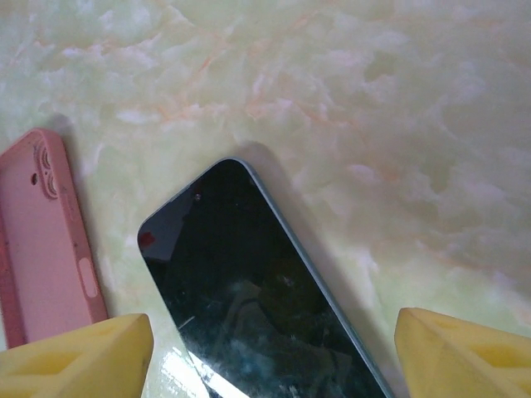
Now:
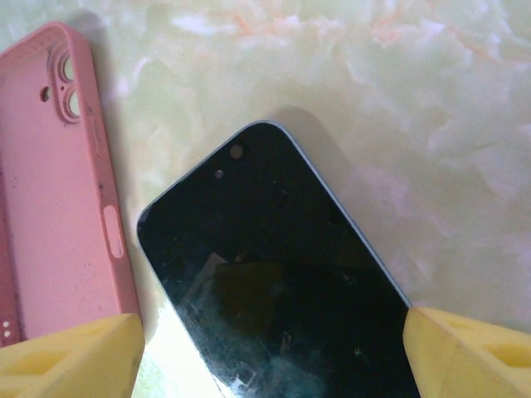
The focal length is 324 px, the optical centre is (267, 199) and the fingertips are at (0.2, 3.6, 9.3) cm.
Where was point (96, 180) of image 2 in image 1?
[72, 240]
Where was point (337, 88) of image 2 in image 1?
[228, 152]
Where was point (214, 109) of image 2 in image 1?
[150, 177]
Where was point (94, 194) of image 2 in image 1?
[71, 251]
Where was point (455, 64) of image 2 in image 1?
[301, 127]
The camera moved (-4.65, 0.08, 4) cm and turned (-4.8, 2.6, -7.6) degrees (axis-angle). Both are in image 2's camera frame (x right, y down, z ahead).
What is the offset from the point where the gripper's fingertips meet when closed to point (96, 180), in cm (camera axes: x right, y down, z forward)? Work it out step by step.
In image 1: (72, 240)
Lens distortion: small
Corrected for the turn = (72, 240) rotated by (4.8, -2.6, 7.6) degrees = (50, 186)
Parallax in x = 50 - 96 = -46 px
Pixels from centre = 50 - 267 = -217 px
Depth = (focal length * move right - pixels from centre * move ahead) / parallax = (324 * (-4.65) - (-217) * 4) / (-46) = (-1506.6 - (-868)) / (-46) = -638.6 / (-46) = 13.9 cm
Right of the camera = (x - centre x) * depth / focal length = (96 - 267) * 13.9 / 324 = -7.3 cm
Down from the camera = (y - centre y) * depth / focal length = (180 - 199) * 13.9 / 324 = -0.8 cm
Offset = (right, down, depth) - fingertips = (-7.3, -0.8, 13.9) - (0.2, 3.6, 9.3) = (-7.5, -4.4, 4.6) cm
Between the fingers? no
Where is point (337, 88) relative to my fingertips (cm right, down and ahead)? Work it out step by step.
In image 1: (228, 152)
Lens distortion: small
Corrected for the turn = (228, 152) rotated by (4.8, -2.6, 7.6) degrees = (221, 118)
Parallax in x = 221 - 337 = -116 px
Pixels from centre = 221 - 267 = -46 px
Depth = (focal length * move right - pixels from centre * move ahead) / parallax = (324 * (-4.65) - (-46) * 4) / (-116) = (-1506.6 - (-184)) / (-116) = -1322.6 / (-116) = 11.4 cm
Right of the camera = (x - centre x) * depth / focal length = (337 - 267) * 11.4 / 324 = 2.5 cm
Down from the camera = (y - centre y) * depth / focal length = (88 - 199) * 11.4 / 324 = -3.9 cm
Offset = (right, down, depth) - fingertips = (2.5, -3.9, 11.4) - (0.2, 3.6, 9.3) = (2.3, -7.5, 2.1) cm
Between the fingers? no
